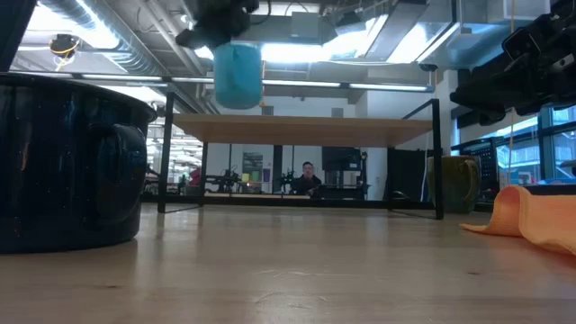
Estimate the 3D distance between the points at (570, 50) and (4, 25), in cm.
67.5
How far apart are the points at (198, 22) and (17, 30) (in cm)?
26.0
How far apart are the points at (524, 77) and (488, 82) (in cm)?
3.5
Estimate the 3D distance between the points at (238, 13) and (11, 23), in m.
0.34
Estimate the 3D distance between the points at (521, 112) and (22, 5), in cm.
69.8
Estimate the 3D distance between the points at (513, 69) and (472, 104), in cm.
5.7
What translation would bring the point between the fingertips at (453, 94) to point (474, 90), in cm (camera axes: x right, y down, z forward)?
1.7, 0.0, -1.8
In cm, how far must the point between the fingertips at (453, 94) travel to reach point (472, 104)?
3.3
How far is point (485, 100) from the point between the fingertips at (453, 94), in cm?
3.7
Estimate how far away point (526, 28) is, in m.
0.36
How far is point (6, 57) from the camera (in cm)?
40.5
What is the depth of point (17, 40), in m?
0.42
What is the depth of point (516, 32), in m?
0.38
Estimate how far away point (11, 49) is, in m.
0.41
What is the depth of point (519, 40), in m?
0.38
